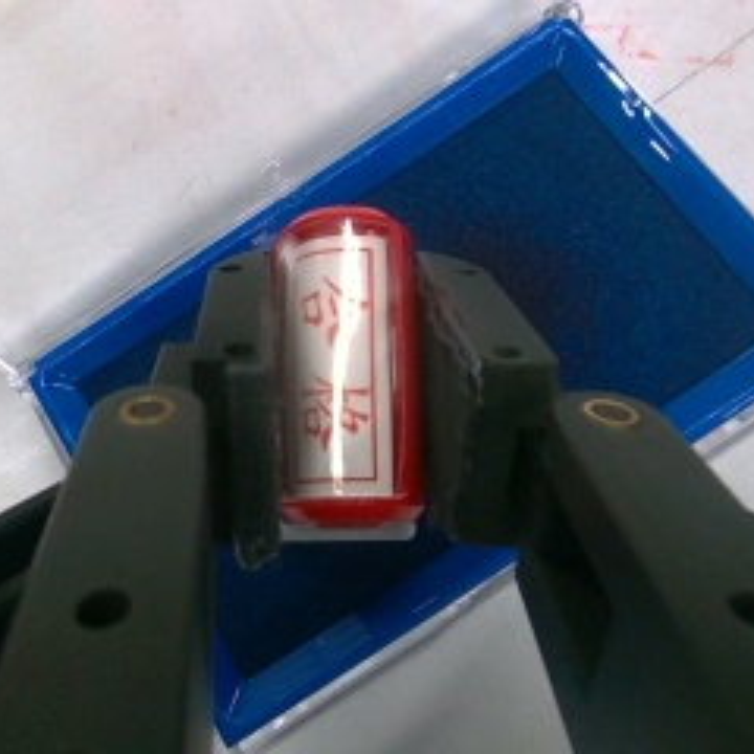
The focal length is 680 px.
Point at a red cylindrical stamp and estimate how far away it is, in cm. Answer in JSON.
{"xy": [344, 259], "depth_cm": 10.6}
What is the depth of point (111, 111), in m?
0.168
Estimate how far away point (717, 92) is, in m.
0.146
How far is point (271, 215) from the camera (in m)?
0.137
